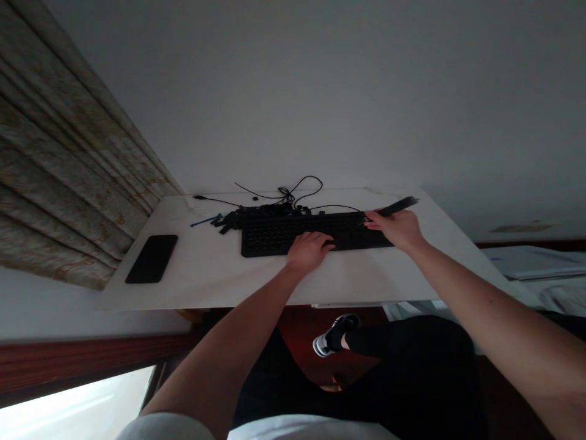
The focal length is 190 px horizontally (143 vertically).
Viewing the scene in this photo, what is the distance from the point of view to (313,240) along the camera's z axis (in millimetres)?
435

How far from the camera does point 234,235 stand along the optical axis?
512 millimetres

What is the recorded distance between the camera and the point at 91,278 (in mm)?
393

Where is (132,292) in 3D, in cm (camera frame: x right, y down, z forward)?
(-35.2, 20.9, 39.4)

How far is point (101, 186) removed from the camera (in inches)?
14.44

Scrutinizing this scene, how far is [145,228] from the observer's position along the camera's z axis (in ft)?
1.685

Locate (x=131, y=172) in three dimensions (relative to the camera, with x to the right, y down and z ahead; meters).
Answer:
(-0.406, -0.160, 0.450)

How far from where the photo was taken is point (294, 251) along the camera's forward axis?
1.401 feet

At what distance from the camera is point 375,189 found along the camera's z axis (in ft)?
2.046

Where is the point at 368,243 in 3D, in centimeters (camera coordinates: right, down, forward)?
(18.3, 7.7, 48.3)

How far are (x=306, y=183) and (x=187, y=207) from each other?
1.260 ft

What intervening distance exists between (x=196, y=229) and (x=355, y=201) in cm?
47.9

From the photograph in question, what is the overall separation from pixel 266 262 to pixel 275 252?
0.134 ft

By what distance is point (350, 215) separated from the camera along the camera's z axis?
55.7 cm

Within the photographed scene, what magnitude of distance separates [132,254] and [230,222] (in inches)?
10.38

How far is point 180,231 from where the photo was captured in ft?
1.676
